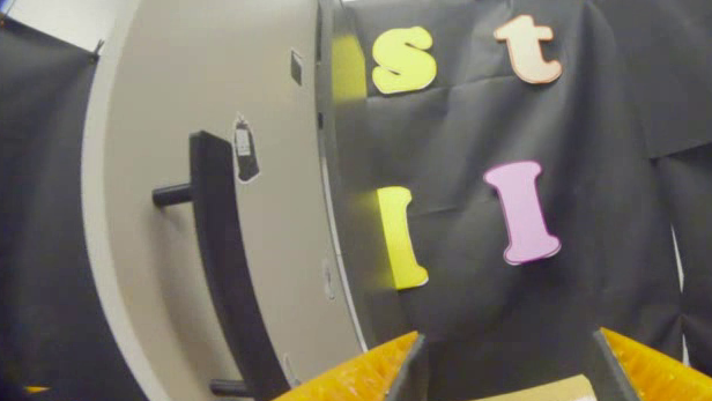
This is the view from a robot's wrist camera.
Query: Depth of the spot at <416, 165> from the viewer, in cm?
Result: Somewhere near 102.2 cm.
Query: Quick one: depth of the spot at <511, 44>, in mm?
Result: Depth: 979 mm.
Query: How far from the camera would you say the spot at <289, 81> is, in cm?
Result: Approximately 40.9 cm.
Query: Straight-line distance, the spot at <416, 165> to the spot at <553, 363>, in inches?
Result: About 30.4 in.
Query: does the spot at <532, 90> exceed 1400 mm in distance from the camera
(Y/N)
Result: N.
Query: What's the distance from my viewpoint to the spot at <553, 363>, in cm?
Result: I'd estimate 87.9 cm.
